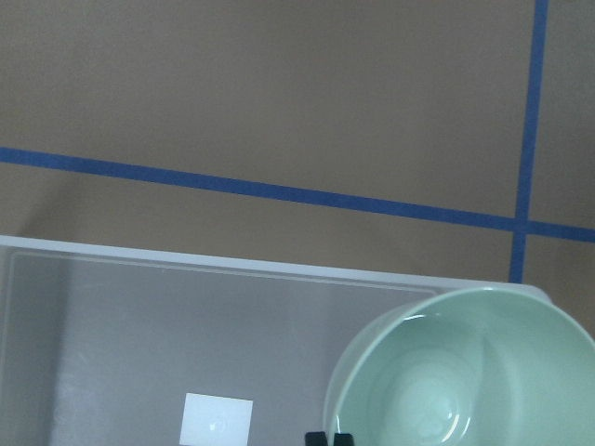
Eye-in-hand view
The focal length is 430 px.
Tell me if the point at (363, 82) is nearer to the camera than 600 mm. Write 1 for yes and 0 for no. 1
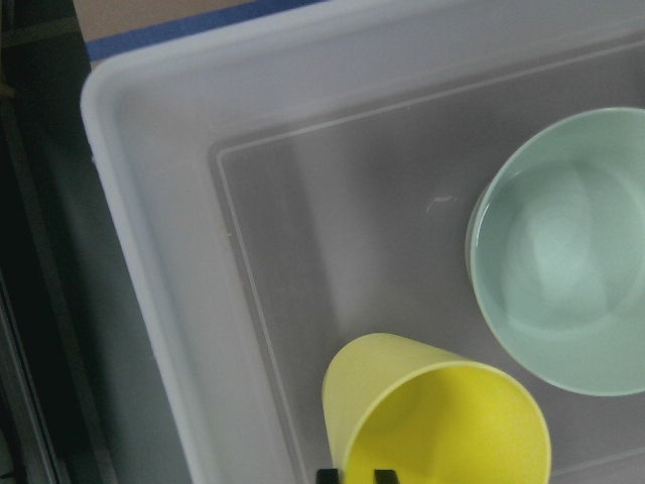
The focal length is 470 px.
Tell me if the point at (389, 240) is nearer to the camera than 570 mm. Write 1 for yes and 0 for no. 1
